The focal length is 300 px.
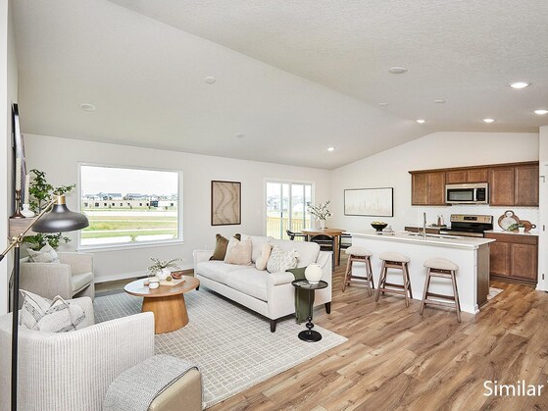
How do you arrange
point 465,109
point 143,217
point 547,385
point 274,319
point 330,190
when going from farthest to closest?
point 330,190 → point 143,217 → point 465,109 → point 274,319 → point 547,385

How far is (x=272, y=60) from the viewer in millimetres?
3327

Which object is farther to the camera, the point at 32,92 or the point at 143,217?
the point at 143,217

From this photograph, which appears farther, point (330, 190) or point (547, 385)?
point (330, 190)

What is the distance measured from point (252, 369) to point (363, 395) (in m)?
0.92

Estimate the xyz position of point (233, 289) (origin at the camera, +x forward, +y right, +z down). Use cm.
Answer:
(397, -53, 111)

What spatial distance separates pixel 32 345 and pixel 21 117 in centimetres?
402

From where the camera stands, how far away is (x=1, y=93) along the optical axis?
2.01 metres

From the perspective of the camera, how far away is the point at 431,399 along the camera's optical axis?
2180 millimetres

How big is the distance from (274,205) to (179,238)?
277 cm

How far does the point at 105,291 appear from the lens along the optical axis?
15.8ft

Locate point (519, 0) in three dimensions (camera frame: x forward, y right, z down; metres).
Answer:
(1.76, 1.45, -1.21)

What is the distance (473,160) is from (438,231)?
5.44 ft

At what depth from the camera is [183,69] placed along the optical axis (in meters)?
3.53

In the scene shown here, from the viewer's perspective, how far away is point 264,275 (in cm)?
385

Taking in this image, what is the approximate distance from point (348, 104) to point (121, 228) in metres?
4.73

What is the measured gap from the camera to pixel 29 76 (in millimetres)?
3383

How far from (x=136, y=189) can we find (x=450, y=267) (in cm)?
548

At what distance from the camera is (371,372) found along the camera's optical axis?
254cm

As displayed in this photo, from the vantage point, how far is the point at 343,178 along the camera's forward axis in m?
9.19

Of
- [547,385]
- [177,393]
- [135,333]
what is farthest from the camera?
[547,385]

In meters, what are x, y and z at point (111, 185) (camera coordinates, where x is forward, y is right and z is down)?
(5.64, -3.02, -0.36)

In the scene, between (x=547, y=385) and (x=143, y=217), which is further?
(x=143, y=217)
